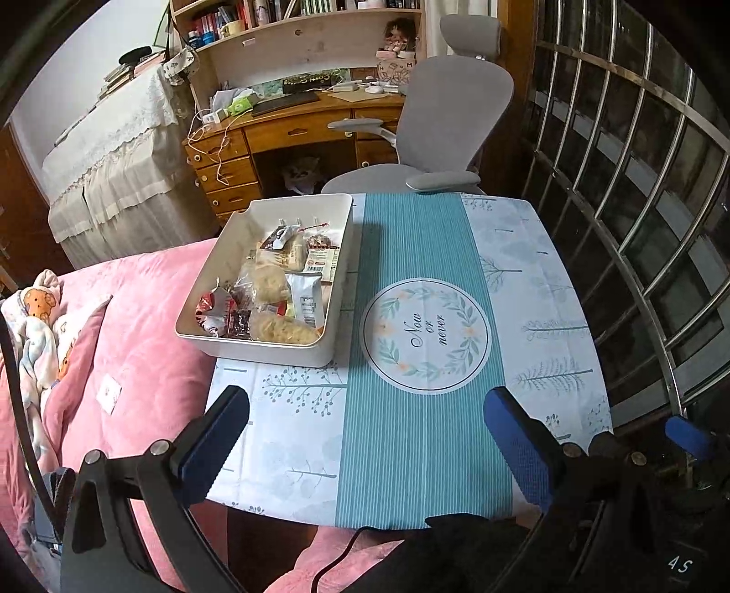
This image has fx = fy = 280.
<question>Work out how far the surface at <234, 476> is from the camera's viewpoint.</question>
<answer>Approximately 31.6 centimetres</answer>
<question>What is the depth value of the surface at <269, 451>?</question>
<answer>Approximately 33.8 centimetres</answer>
<question>Please identify which of the surface at <405, 233> and the surface at <503, 167> is nearest the camera.</question>
<answer>The surface at <405, 233></answer>
<question>Does the surface at <247, 385> appear deeper in the image than the surface at <140, 352>?</question>
<answer>No</answer>
<question>Give me the depth of the surface at <188, 318>.</question>
<answer>Approximately 38.4 centimetres</answer>
